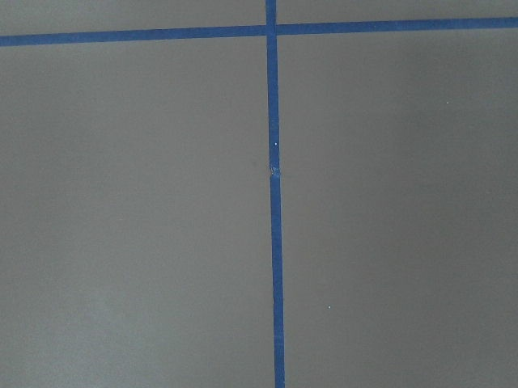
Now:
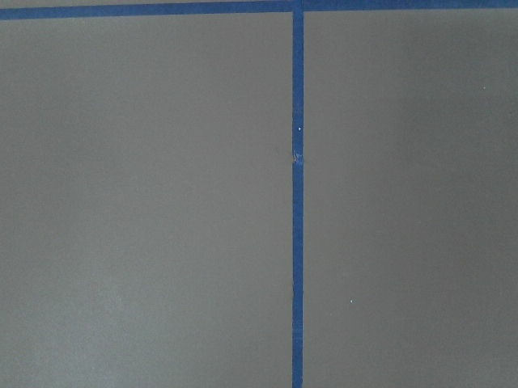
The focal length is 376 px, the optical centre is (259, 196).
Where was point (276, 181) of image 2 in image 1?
[255, 193]
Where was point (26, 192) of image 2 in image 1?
[16, 209]
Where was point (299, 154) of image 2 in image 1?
[276, 168]
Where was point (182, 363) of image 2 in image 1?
[168, 371]
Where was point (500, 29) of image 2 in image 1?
[460, 48]
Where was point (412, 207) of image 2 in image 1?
[384, 215]
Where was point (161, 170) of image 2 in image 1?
[145, 185]
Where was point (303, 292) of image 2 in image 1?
[283, 299]
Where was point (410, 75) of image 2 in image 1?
[378, 92]
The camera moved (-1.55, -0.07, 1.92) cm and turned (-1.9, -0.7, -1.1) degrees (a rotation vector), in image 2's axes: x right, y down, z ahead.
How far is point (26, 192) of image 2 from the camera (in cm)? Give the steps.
In image 1: (16, 209)
Lens distortion: small
Without the rotation = (16, 209) rotated by (1.9, 0.7, 1.1) degrees = (22, 192)
Disparity in x = 22 - 26 = -4 px, too small to triangulate
Depth by eye ≈ 35.9 cm
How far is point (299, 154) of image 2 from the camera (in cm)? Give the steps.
In image 1: (276, 168)
Lens distortion: small
Without the rotation = (276, 168) rotated by (1.9, 0.7, 1.1) degrees = (281, 156)
Disparity in x = 281 - 299 = -18 px
Pixels from centre = 281 - 259 = 22 px
Depth = (focal length * move right - pixels from centre * move ahead) / disparity = (376 * (-1.55) - 22 * 1.92) / (-18) = (-582.8 - 42.24) / (-18) = -625.04 / (-18) = 34.7 cm
